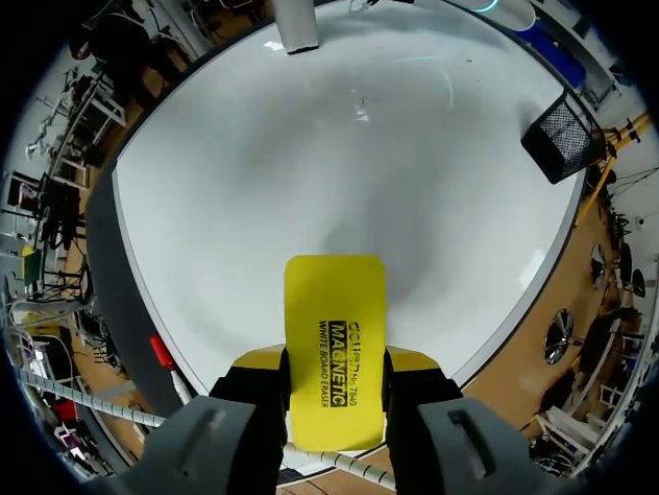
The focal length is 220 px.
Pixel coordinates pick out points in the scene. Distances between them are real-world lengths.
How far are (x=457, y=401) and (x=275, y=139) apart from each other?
0.795 feet

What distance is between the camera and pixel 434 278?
165 mm

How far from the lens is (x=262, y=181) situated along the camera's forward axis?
194 millimetres

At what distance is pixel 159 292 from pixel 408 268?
10.47 inches

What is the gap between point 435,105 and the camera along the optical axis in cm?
18.5

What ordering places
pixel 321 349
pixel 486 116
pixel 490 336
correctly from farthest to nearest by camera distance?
pixel 486 116
pixel 490 336
pixel 321 349

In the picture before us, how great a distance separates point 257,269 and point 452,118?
0.251 meters

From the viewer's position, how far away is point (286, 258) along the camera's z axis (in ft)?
0.596

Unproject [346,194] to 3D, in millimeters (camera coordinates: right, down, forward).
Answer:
(14, -45, 182)

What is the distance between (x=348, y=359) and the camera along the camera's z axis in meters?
0.102

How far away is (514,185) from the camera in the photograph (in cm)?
16.4

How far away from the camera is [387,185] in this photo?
0.589ft

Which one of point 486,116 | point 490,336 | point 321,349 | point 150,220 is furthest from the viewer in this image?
point 150,220

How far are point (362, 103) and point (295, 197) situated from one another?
125mm

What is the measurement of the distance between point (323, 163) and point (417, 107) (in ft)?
0.405

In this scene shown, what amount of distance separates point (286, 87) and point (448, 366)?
0.341m

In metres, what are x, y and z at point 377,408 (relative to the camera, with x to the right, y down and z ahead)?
(0.026, 0.088, 0.095)

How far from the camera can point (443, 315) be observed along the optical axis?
16.0 cm

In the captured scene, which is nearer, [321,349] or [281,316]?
[321,349]

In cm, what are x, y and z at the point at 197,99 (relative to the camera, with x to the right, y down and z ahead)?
(-20.0, -22.3, 23.1)

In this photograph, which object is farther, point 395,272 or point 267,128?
point 267,128

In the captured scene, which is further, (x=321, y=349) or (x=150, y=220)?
(x=150, y=220)

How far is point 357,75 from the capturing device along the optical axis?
7.91 inches
